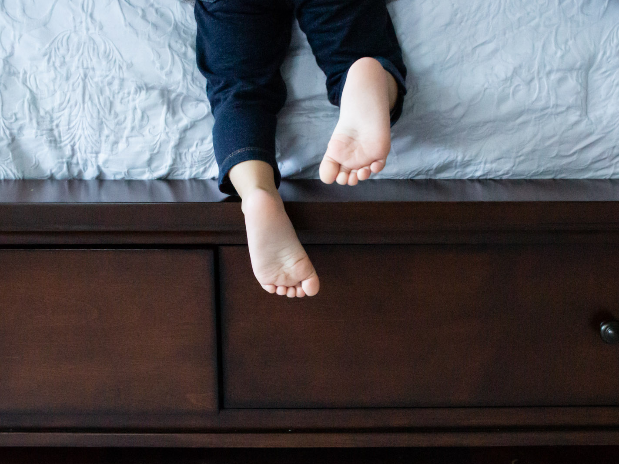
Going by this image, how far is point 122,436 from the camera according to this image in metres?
0.75

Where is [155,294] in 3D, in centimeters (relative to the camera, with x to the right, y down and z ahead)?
(-17, 7, 71)

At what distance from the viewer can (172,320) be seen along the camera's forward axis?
72 cm

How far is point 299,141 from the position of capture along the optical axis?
78cm

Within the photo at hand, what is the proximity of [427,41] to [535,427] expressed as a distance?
47 centimetres

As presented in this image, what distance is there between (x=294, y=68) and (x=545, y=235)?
34 centimetres

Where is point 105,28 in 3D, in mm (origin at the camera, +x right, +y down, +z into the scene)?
(-234, -233, 742)

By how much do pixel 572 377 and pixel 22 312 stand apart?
2.05ft

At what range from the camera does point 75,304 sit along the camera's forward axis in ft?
2.34

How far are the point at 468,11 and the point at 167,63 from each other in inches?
13.9

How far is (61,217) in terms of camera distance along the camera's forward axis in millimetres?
672

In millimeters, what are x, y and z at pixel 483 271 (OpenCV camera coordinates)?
(190, 43, 726)

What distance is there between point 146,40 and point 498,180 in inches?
17.6

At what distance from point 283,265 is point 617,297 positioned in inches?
15.0

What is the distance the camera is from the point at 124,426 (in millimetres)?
752

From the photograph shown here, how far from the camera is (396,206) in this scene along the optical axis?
2.25 ft

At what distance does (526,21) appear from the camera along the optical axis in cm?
76

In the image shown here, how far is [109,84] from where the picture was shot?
29.3 inches
